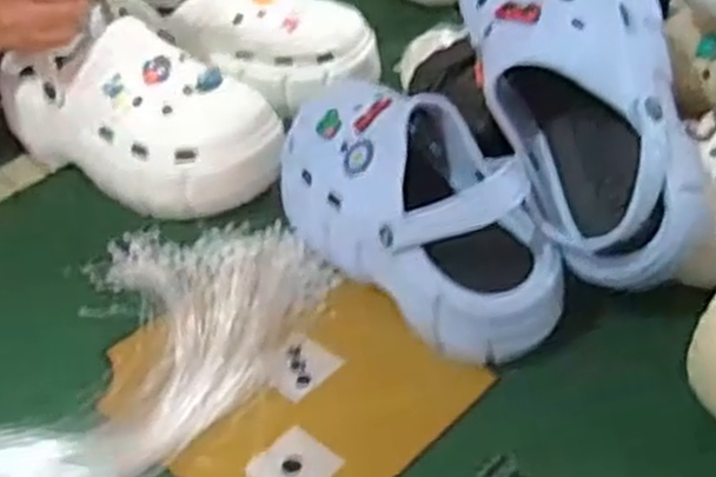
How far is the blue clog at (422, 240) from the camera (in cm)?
63.2
